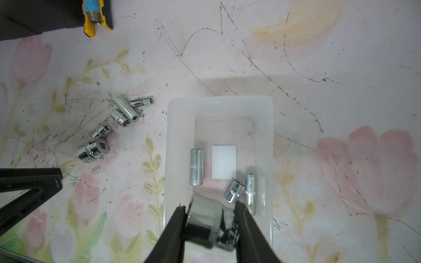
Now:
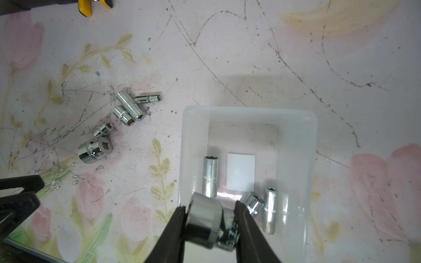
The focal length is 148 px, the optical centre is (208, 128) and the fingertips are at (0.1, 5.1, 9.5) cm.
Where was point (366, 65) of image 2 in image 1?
[320, 65]
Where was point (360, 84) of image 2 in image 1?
[317, 79]
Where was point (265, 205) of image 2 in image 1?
[246, 188]
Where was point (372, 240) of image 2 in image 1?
[343, 215]
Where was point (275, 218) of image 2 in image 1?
[255, 199]
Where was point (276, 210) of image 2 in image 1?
[256, 192]
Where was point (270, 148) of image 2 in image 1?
[248, 138]
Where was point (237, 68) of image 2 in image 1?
[217, 72]
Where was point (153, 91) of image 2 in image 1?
[146, 96]
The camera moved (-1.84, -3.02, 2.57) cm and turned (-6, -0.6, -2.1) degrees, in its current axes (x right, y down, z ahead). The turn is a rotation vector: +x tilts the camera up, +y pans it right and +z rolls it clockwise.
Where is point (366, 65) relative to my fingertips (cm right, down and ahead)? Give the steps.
In image 1: (320, 65)
Lens distortion: small
With the camera's turn undone = (320, 65) rotated by (6, 0.6, 2.1) degrees = (331, 50)
Parallax in x = 331 - 366 = -35 px
Pixels from centre = 331 - 208 = 123 px
Depth = (focal length * move right - pixels from centre * move ahead) / parallax = (148 * (-1.84) - 123 * 2.57) / (-35) = (-272.32 - 316.11) / (-35) = -588.43 / (-35) = 16.8 cm
Right of the camera ~ 18.1 cm
Down from the camera ~ -6.7 cm
From the fingertips = (right, down, depth) - fingertips = (18.1, -6.7, 16.8) - (0.1, 5.1, 9.5) = (18.0, -11.8, 7.3) cm
Between the fingers? no
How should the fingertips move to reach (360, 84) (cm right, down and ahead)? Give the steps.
In image 1: (317, 79)
Lens distortion: small
With the camera's turn undone = (317, 79) rotated by (6, 0.6, 2.1) degrees = (326, 65)
Parallax in x = 326 - 360 = -34 px
Pixels from centre = 326 - 208 = 118 px
Depth = (focal length * move right - pixels from centre * move ahead) / parallax = (148 * (-1.84) - 118 * 2.57) / (-34) = (-272.32 - 303.26) / (-34) = -575.58 / (-34) = 16.9 cm
Right of the camera ~ 17.5 cm
Down from the camera ~ -4.7 cm
From the fingertips = (right, down, depth) - fingertips = (17.5, -4.7, 16.9) - (0.1, 5.1, 9.5) = (17.4, -9.8, 7.4) cm
Between the fingers? no
